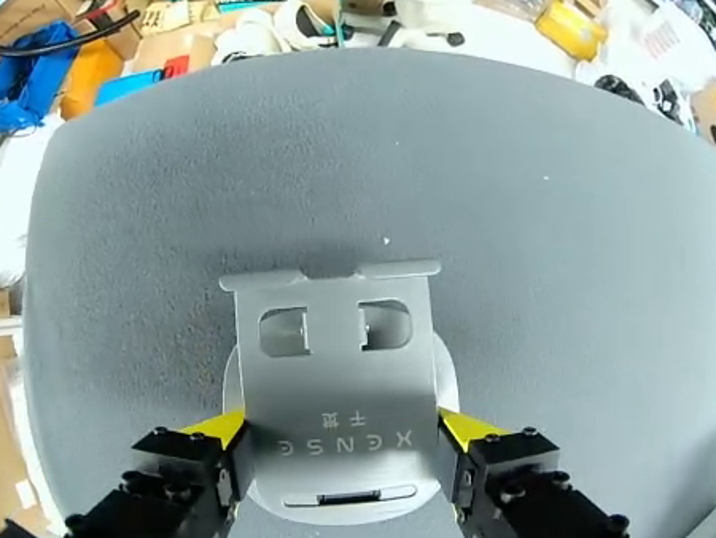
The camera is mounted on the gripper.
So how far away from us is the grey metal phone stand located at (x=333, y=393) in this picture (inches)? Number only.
3.7
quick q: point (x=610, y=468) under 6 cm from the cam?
no
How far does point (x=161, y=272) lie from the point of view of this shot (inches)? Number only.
5.1
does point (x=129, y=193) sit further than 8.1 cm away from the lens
yes
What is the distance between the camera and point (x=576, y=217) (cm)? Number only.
14.4
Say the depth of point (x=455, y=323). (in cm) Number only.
13.6
